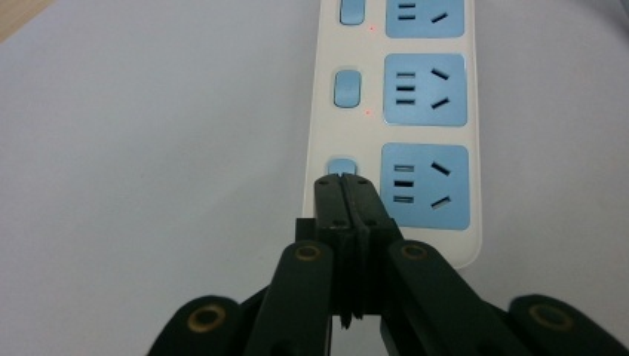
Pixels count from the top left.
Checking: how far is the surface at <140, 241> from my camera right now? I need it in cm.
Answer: 17.3 cm, roughly.
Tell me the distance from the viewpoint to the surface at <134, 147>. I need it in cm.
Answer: 18.7 cm or so.
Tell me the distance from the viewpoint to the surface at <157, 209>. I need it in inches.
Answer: It's 6.9 in away.
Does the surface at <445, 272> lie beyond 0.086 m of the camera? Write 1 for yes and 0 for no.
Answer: 0
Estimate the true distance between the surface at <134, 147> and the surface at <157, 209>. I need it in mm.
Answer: Best guess: 42 mm.
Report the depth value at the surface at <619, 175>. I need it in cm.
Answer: 14.9 cm.
